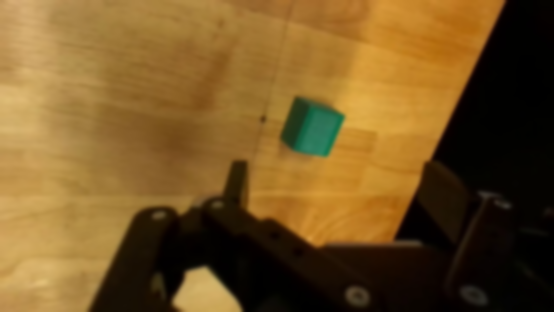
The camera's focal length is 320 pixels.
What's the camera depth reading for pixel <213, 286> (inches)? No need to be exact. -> Around 14 inches
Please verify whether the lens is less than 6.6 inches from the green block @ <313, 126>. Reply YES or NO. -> NO
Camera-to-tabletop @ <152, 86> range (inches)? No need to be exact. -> Around 10 inches
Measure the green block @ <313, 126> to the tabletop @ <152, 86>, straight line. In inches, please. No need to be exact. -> Around 6 inches
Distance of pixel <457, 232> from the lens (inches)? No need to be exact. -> Around 5 inches
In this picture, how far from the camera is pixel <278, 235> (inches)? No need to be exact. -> Around 4 inches
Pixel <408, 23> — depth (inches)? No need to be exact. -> Around 13 inches
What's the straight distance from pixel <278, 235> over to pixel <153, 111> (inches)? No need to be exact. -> Around 8 inches
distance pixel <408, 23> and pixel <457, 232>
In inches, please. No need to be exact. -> Around 11 inches
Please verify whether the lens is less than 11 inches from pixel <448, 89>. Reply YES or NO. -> NO
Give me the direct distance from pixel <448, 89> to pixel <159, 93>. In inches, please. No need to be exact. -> Around 13 inches
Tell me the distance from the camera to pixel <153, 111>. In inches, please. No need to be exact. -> Around 10 inches
